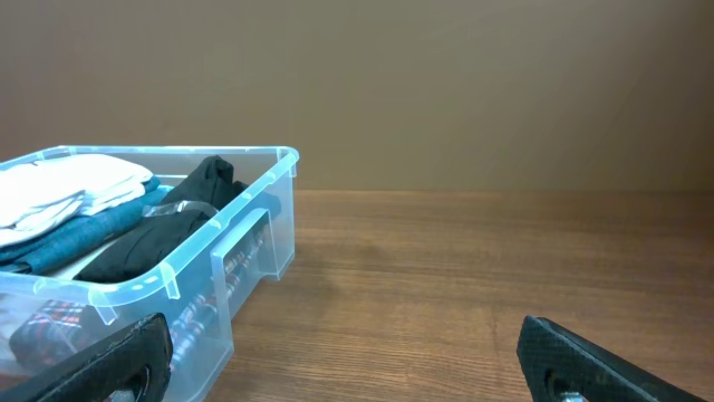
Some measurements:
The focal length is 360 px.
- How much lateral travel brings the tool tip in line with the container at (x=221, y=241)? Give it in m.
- left: 0.106 meters
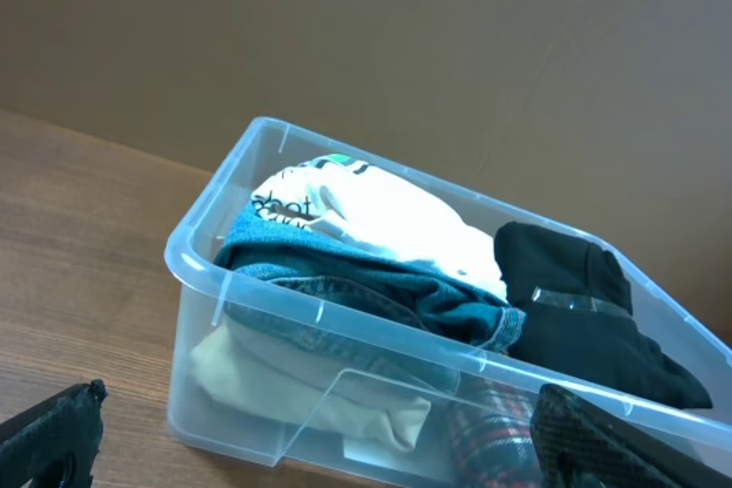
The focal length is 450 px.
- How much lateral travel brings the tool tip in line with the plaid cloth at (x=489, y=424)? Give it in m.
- right: 0.093 meters
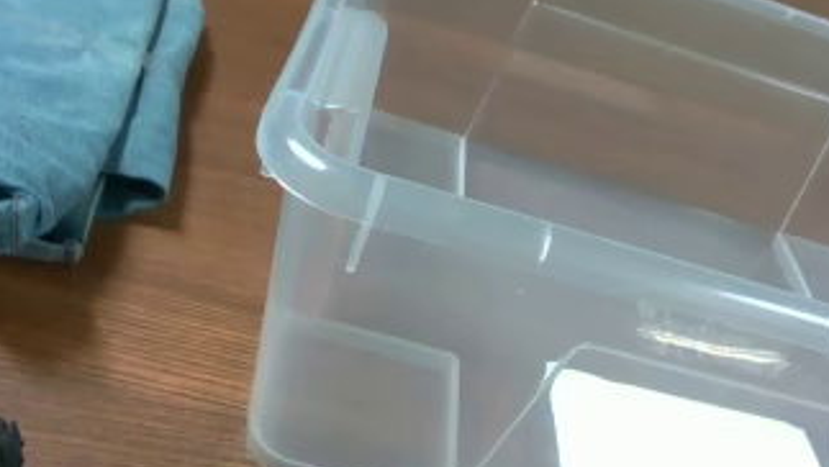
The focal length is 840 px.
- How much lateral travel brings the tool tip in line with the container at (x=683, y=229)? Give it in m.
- right: 0.145 meters
